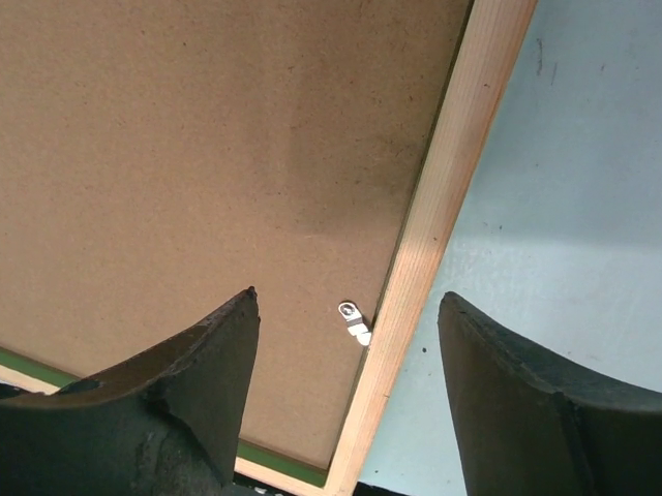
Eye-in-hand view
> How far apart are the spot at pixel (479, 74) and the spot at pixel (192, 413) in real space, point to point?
I get 4.5 inches.
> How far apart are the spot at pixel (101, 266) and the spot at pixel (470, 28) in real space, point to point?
I get 8.0 inches.
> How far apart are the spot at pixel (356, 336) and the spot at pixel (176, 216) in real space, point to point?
I get 3.8 inches.
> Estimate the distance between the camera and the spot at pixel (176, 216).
It's 7.9 inches away.
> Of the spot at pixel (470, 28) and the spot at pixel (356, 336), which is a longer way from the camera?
Farther: the spot at pixel (356, 336)
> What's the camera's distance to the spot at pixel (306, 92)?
About 6.2 inches from the camera.
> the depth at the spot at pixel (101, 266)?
I'd estimate 9.1 inches.
